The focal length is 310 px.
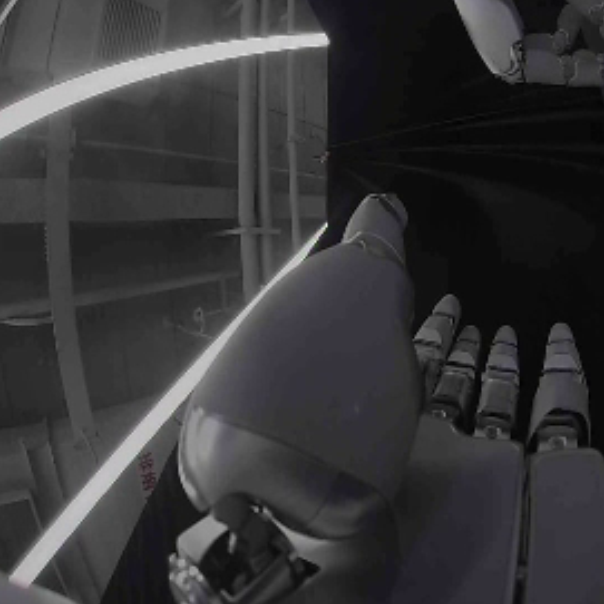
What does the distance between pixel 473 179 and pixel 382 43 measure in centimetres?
77.4

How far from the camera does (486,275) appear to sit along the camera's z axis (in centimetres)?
78.8

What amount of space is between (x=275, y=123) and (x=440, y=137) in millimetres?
1947

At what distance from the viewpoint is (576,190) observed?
1.998 ft

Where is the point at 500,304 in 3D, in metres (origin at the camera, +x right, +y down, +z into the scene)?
(0.551, 0.023, 0.740)

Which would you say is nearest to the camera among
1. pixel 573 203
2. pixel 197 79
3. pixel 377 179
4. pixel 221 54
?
pixel 573 203

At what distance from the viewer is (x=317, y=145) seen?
2824mm

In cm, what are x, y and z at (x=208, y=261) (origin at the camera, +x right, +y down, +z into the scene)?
(-75.2, -23.9, 240.6)

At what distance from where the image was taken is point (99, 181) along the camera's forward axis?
1766 mm

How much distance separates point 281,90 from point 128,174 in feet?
4.972

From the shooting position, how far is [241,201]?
2.213 metres

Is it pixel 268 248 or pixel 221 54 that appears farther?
pixel 268 248

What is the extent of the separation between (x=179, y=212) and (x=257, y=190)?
0.600 metres

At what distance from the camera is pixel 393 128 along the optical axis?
1192 millimetres

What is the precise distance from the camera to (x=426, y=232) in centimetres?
98.3

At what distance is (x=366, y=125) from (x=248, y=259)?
1.215 metres

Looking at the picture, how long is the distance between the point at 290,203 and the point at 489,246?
2.101 m

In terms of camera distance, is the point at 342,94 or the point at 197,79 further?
the point at 197,79

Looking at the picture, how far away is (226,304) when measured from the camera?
8.010 ft

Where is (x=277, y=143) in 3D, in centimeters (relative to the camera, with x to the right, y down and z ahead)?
(-25.6, -115.1, 265.5)

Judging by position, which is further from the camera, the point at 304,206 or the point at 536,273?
the point at 304,206

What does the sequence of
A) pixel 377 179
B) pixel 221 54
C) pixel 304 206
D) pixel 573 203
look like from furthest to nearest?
pixel 304 206
pixel 221 54
pixel 377 179
pixel 573 203

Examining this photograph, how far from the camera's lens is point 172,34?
6.685 feet
